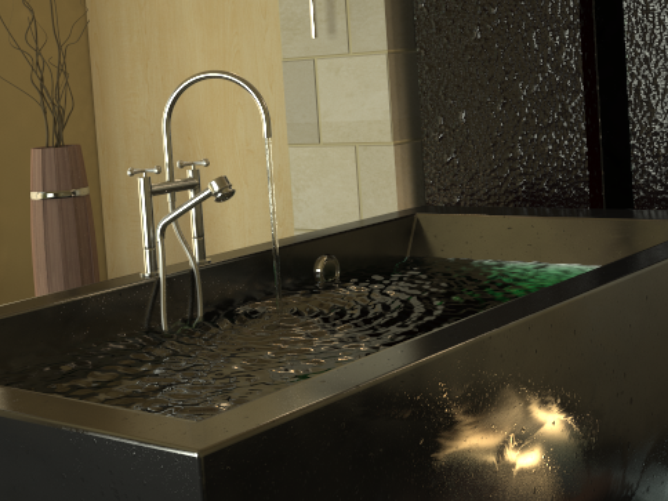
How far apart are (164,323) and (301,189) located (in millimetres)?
1721

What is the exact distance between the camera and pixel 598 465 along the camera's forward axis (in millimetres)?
2356

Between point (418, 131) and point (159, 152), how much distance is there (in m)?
1.47

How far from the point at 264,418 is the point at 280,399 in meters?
0.09

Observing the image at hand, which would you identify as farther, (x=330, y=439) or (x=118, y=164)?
(x=118, y=164)

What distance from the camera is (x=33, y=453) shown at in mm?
1684

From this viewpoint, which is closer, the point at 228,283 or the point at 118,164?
the point at 228,283

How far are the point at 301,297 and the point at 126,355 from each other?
621 millimetres

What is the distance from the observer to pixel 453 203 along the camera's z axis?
4.05m

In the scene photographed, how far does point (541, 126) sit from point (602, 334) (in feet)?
5.12

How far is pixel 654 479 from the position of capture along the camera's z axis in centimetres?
257

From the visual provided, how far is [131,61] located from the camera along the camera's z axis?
529 centimetres

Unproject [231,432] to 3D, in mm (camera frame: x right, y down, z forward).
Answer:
(-130, 228, 1555)

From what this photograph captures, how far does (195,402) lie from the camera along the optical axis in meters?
2.14

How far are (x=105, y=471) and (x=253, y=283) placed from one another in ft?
4.79

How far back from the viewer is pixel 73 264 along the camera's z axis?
14.5 feet

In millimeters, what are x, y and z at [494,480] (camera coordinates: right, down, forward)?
(260, 373, 2052)

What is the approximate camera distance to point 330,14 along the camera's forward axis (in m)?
4.21

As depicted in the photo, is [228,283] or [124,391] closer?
[124,391]

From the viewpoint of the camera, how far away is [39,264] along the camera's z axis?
14.5 ft

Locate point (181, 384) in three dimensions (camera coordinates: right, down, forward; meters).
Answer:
(-0.28, 0.24, 2.25)

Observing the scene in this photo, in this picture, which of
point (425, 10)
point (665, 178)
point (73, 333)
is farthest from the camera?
point (425, 10)

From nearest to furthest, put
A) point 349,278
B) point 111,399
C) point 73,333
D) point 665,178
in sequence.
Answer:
point 111,399, point 73,333, point 349,278, point 665,178
